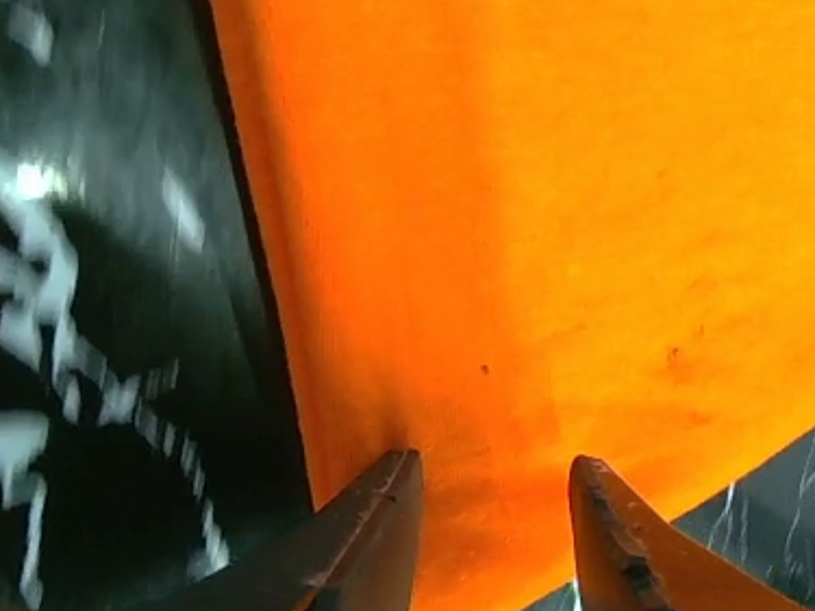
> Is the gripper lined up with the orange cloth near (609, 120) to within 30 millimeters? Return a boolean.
false
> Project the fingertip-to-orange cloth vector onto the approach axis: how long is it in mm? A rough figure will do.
55 millimeters
